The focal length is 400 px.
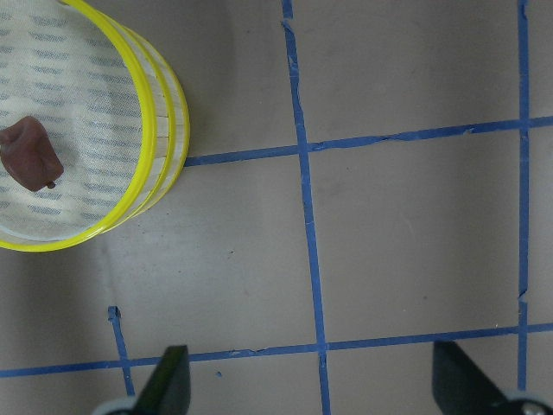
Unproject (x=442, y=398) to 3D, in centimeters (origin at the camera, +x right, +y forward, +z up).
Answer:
(5.6, 13.7, -6.5)

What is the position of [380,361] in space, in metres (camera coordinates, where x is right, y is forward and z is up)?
(0.124, 0.487, -0.187)

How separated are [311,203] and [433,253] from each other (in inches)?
5.92

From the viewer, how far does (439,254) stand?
0.46 meters

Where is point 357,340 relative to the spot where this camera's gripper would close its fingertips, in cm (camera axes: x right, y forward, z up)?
(8.3, 32.2, -10.2)

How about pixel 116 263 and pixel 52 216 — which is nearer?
pixel 52 216

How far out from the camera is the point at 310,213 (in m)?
0.45

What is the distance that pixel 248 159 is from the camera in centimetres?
44.6

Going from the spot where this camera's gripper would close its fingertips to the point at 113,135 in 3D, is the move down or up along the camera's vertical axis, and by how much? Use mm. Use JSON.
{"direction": "up", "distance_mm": 122}

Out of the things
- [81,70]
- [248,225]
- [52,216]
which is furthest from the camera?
[248,225]

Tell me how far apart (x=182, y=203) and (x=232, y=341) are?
0.18m

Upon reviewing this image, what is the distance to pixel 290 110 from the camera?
0.43 meters

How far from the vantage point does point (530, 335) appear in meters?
0.47

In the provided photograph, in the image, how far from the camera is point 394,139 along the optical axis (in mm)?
431

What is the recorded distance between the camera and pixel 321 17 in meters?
0.41

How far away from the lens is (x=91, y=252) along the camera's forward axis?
0.47m

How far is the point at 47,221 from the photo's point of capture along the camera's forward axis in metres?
0.38

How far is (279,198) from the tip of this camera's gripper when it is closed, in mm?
300

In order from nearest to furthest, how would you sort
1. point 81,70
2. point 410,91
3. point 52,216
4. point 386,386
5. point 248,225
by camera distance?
point 81,70 < point 52,216 < point 410,91 < point 248,225 < point 386,386

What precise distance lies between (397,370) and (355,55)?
0.37 meters

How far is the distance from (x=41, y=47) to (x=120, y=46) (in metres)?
0.09

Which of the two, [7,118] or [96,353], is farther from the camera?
[96,353]

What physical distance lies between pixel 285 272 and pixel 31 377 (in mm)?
354

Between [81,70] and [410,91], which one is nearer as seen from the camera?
[81,70]

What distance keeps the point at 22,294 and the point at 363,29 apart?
49.8 cm

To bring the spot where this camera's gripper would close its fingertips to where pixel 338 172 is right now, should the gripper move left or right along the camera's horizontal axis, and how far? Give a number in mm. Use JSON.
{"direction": "right", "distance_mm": 54}

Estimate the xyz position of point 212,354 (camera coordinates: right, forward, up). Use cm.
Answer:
(-8.0, 49.3, -18.1)
